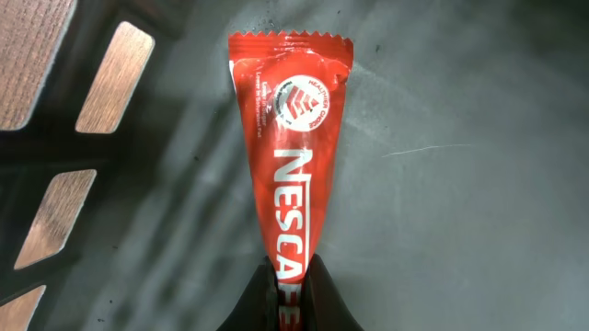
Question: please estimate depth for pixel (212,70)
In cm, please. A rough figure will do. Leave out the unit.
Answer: 9

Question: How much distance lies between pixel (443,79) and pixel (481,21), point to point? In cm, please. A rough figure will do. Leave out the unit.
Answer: 2

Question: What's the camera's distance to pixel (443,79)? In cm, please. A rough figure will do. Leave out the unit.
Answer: 9

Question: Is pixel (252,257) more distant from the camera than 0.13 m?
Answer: nope

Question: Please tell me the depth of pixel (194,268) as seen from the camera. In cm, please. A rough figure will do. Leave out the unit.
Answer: 10

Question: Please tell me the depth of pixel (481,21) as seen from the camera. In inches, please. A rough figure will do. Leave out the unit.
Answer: 4

